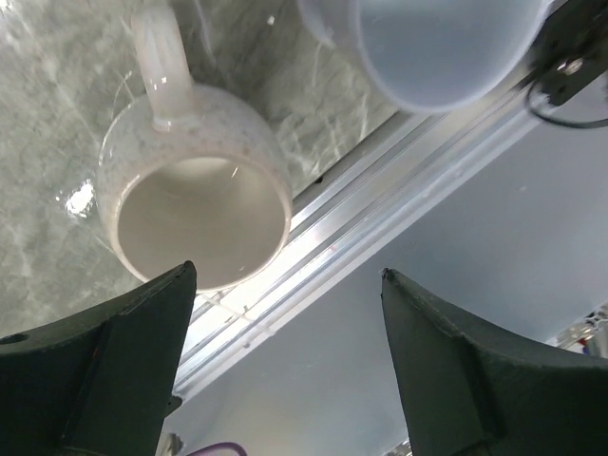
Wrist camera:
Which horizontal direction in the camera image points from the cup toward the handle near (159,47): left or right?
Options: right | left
left
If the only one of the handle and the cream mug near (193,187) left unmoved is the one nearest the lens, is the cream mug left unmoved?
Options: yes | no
no
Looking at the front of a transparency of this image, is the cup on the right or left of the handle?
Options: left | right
right
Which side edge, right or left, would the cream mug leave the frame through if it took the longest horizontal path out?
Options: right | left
right
